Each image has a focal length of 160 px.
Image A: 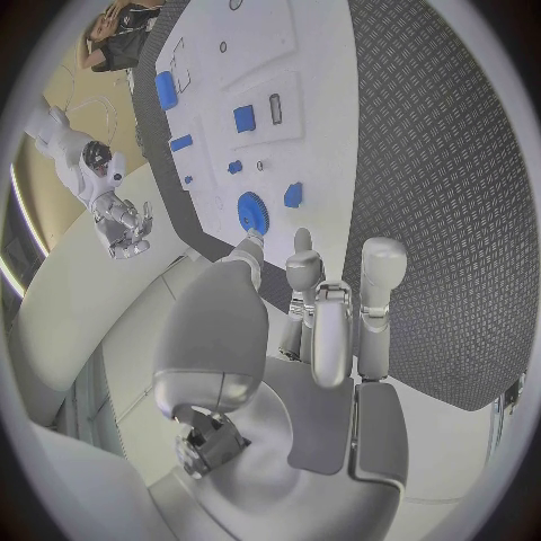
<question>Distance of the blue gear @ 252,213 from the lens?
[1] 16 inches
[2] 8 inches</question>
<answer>[2]</answer>
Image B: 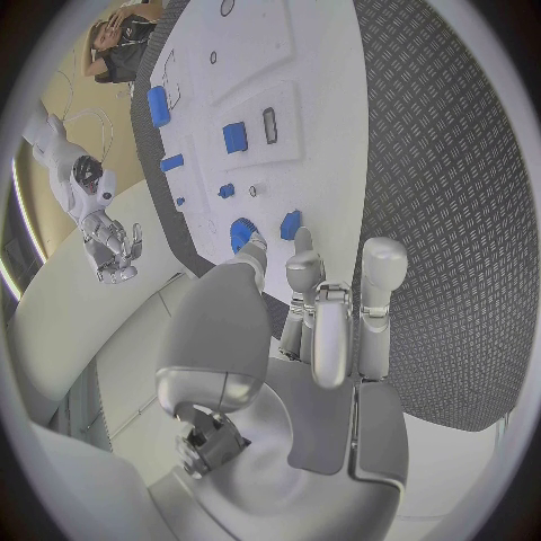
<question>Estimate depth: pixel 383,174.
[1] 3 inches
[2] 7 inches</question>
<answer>[1]</answer>
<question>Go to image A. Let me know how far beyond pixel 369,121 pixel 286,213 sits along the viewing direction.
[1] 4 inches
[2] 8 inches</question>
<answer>[1]</answer>
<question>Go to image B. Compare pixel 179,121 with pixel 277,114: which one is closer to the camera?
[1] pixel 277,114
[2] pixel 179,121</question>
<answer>[1]</answer>
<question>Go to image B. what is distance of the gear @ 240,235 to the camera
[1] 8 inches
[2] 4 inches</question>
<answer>[1]</answer>
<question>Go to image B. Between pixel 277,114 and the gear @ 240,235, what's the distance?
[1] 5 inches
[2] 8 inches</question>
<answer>[1]</answer>
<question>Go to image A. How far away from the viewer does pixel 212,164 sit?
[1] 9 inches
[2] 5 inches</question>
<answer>[1]</answer>
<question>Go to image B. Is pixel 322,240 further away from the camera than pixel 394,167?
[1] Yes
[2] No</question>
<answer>[1]</answer>
